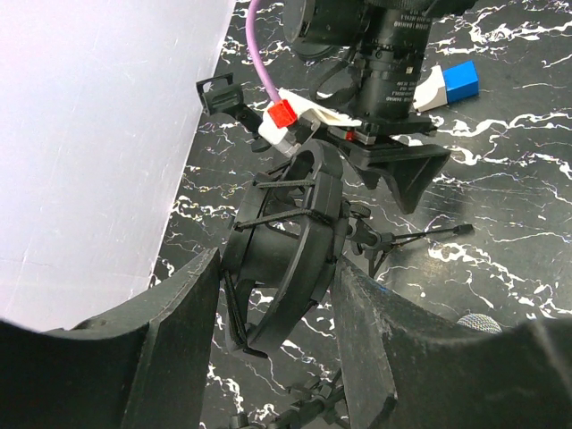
point (137, 17) depth estimate (millimeters): 601
Euclidean distance point (217, 180) to point (205, 340) (millimeters): 587
viewer distance to point (205, 340) (millimeters): 111
d_depth(point (127, 42), point (330, 322)) (millimeters): 87
point (217, 180) distance from lens (millimeters): 680
